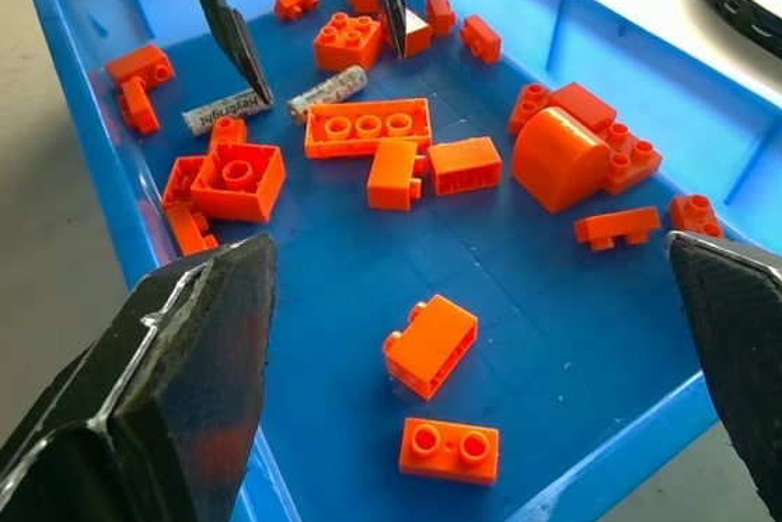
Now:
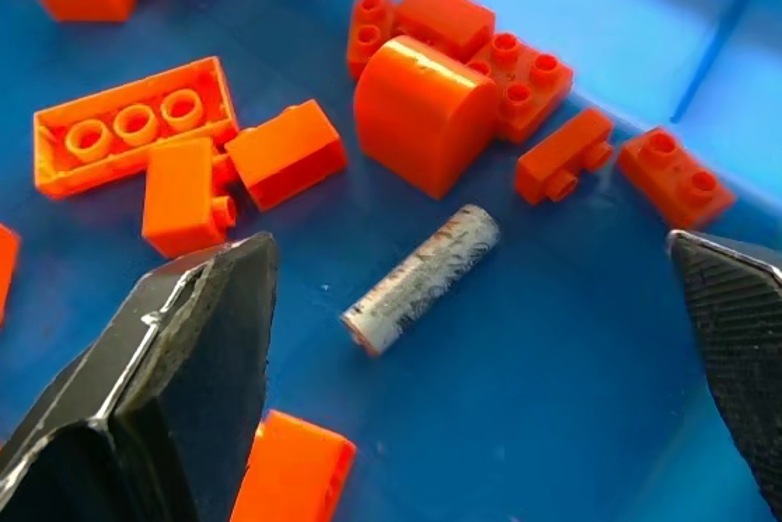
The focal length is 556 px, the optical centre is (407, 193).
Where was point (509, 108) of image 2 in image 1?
[612, 168]
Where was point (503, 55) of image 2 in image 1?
[616, 136]
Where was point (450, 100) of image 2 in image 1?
[578, 149]
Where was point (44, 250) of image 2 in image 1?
[297, 186]
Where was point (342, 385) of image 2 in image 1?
[472, 303]
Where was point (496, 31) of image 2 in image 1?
[615, 121]
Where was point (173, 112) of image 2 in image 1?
[393, 125]
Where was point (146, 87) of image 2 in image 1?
[379, 107]
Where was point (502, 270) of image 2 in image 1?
[589, 265]
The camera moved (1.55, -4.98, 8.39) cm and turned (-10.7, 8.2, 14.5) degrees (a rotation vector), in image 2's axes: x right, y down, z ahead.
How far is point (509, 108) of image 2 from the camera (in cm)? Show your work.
Same point in image 1: (612, 168)
Lens distortion: small
With the camera's turn undone = (612, 168) rotated by (10.7, -8.2, -14.5) degrees = (506, 25)
Disparity in y = 25 - 108 = -83 px
Pixels from centre = 25 - 193 = -168 px
Depth = (focal length * move down - pixels from centre * move ahead) / disparity = (556 * (-4.98) - (-168) * 8.39) / (-83) = (-2768.88 - (-1409.52)) / (-83) = -1359.36 / (-83) = 16.4 cm
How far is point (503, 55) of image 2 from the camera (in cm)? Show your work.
Same point in image 1: (616, 136)
Lens distortion: small
With the camera's turn undone = (616, 136) rotated by (10.7, -8.2, -14.5) degrees = (503, -8)
Disparity in y = -8 - 55 = -63 px
Pixels from centre = -8 - 193 = -201 px
Depth = (focal length * move down - pixels from centre * move ahead) / disparity = (556 * (-4.98) - (-201) * 8.39) / (-63) = (-2768.88 - (-1686.39)) / (-63) = -1082.49 / (-63) = 17.2 cm
